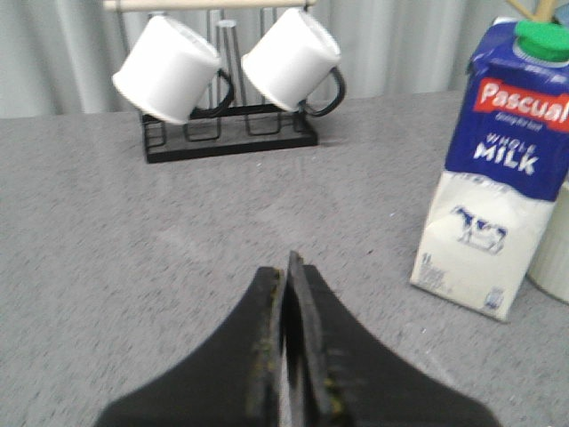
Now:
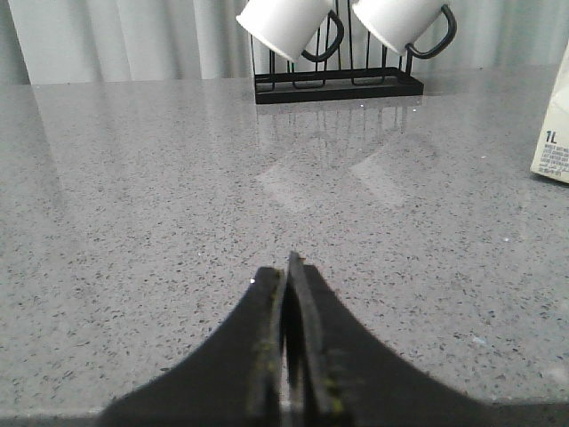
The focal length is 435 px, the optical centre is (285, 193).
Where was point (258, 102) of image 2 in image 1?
[150, 161]
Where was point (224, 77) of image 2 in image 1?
[111, 111]
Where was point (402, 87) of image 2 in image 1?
[298, 139]
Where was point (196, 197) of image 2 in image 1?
[77, 346]
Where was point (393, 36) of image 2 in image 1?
[285, 97]
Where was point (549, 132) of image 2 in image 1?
[427, 253]
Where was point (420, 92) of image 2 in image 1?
[316, 142]
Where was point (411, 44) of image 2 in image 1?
[304, 100]
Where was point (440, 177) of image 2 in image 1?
hidden
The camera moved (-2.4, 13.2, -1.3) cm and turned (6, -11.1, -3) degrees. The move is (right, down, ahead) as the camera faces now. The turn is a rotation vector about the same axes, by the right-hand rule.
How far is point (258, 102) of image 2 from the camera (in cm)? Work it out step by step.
Match in image 1: (150, 161)
Lens distortion: small
Corrected for the turn = (150, 161) rotated by (-6, 11.1, 3) degrees = (239, 203)
Parallax in y = 203 - 102 = 101 px
Pixels from centre = 203 - 193 = 10 px
Depth = (focal length · move down - pixels from centre · move ahead) / parallax = (435 · 13.2 - 10 · (-1.3)) / 101 = (5742 - (-13)) / 101 = 5755 / 101 = 57.0 cm
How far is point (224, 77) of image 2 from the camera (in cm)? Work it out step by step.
Match in image 1: (111, 111)
Lens distortion: small
Corrected for the turn = (111, 111) rotated by (-6, 11.1, 3) degrees = (208, 154)
Parallax in y = 154 - 77 = 77 px
Pixels from centre = 154 - 193 = -39 px
Depth = (focal length · move down - pixels from centre · move ahead) / parallax = (435 · 13.2 - (-39) · (-1.3)) / 77 = (5742 - 50.7) / 77 = 5691.3 / 77 = 73.9 cm
